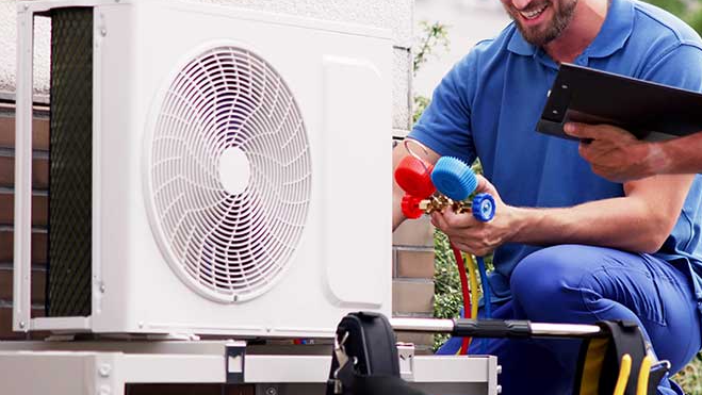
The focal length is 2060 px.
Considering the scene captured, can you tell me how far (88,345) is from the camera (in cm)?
426

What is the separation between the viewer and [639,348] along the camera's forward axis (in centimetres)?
416

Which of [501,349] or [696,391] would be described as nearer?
[501,349]

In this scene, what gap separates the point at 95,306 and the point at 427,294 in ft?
4.87

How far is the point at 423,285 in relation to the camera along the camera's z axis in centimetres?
536

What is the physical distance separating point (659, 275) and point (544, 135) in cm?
45

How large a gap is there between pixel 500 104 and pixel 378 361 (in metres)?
1.28

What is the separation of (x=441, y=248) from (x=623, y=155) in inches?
70.7

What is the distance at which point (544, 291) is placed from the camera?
179 inches

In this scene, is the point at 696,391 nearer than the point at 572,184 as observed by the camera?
No

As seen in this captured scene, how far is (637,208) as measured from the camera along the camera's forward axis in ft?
15.3

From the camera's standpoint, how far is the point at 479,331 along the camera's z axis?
4.20m

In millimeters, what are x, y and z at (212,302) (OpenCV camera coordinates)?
(-275, 211, 4153)

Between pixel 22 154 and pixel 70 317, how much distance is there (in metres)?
0.40

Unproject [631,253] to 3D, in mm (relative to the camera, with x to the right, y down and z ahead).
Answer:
(646, 131, 4728)

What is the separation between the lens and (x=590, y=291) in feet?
14.8

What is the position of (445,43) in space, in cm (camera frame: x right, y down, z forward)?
(32, -52, 692)

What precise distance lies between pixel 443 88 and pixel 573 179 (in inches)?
18.5

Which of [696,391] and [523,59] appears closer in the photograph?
[523,59]

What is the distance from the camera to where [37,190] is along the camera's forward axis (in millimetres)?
4531

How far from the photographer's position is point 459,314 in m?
5.90
